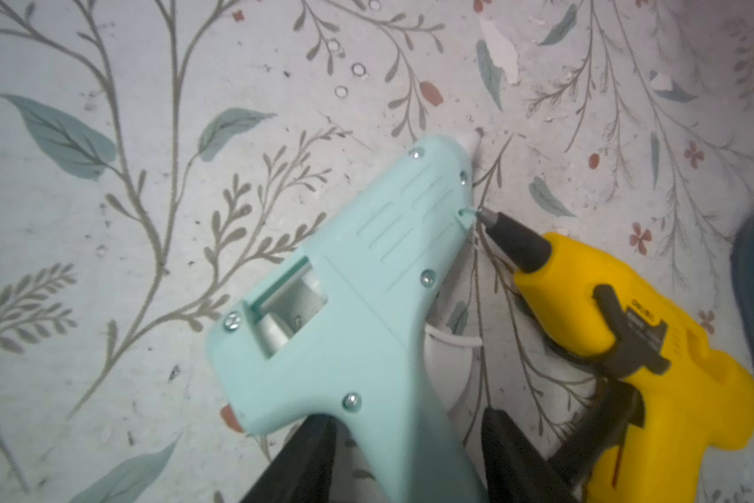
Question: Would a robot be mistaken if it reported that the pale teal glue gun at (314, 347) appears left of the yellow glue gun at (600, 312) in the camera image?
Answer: no

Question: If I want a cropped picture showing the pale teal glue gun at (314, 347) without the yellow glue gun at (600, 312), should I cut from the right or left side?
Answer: right

